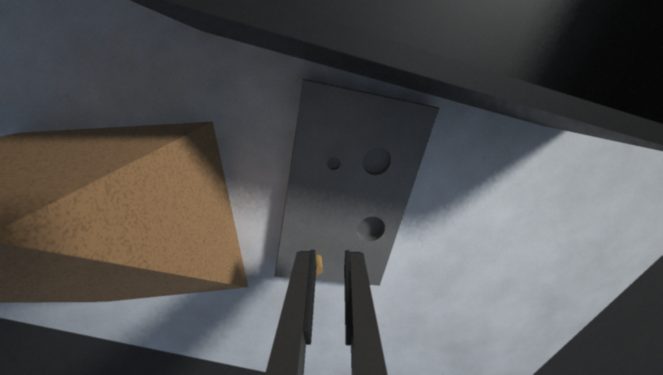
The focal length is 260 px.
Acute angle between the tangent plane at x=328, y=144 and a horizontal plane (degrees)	0
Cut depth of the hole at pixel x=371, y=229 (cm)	0.7
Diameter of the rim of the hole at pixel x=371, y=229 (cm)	1.8
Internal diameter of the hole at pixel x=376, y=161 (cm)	1.6
